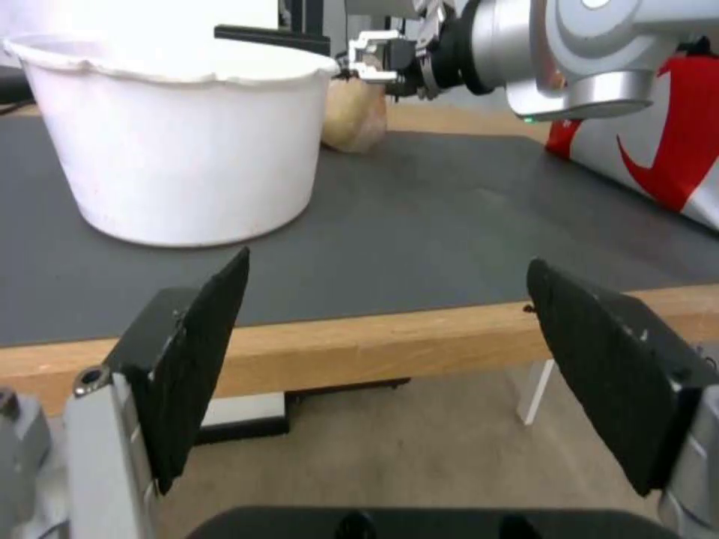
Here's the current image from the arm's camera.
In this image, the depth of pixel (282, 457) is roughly 42 inches.
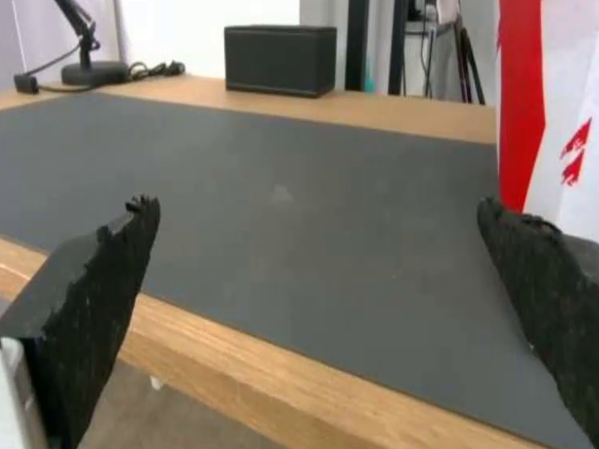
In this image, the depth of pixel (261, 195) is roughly 15 inches.
